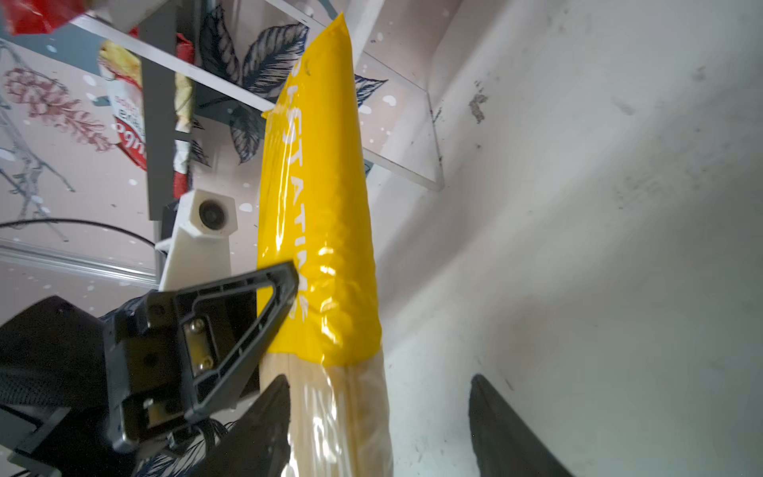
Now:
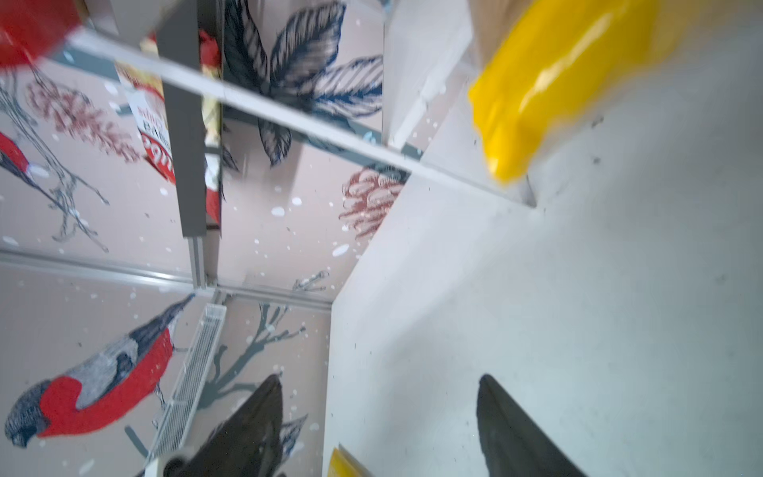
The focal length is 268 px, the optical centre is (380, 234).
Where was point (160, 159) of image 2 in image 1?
[132, 144]
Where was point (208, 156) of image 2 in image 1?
[178, 142]
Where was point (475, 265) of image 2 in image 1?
[404, 238]
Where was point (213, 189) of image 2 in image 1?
[182, 172]
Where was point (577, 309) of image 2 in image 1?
[460, 253]
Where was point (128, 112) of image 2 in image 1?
[104, 103]
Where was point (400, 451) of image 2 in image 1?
hidden
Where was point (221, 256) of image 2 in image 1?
hidden
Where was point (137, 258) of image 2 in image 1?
[98, 250]
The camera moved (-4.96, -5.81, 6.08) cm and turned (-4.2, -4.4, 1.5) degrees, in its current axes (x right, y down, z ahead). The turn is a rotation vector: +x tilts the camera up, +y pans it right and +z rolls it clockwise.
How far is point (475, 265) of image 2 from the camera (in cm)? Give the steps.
In image 1: (404, 238)
Lens distortion: small
Corrected for the turn = (404, 238) rotated by (4.2, 4.4, -1.5) degrees = (425, 217)
Disparity in x = 425 - 475 = -50 px
Pixels from centre = 425 - 380 = 45 px
Depth = (focal length · move right - pixels from centre · move ahead) / disparity = (268 · (-4.96) - 45 · 6.08) / (-50) = (-1329.28 - 273.6) / (-50) = -1602.88 / (-50) = 32.1 cm
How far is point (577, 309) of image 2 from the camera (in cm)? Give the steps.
In image 1: (460, 253)
Lens distortion: small
Corrected for the turn = (460, 253) rotated by (4.2, 4.4, -1.5) degrees = (483, 231)
Disparity in x = 483 - 577 = -94 px
Pixels from centre = 483 - 380 = 103 px
Depth = (focal length · move right - pixels from centre · move ahead) / disparity = (268 · (-4.96) - 103 · 6.08) / (-94) = (-1329.28 - 626.24) / (-94) = -1955.52 / (-94) = 20.8 cm
